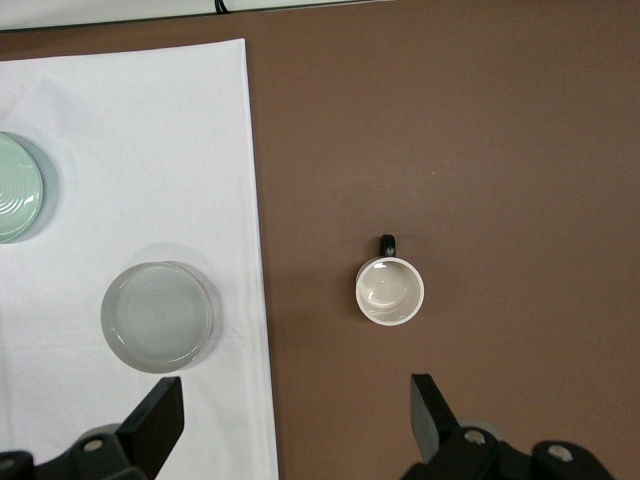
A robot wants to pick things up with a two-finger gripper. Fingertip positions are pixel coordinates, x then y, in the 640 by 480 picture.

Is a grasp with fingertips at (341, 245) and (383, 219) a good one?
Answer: No

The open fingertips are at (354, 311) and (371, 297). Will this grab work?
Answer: Yes

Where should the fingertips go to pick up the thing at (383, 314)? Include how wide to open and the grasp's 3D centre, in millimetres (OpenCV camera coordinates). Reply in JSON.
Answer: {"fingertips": [[373, 289], [414, 259]], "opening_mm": 77, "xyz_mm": [110, 50, 597]}

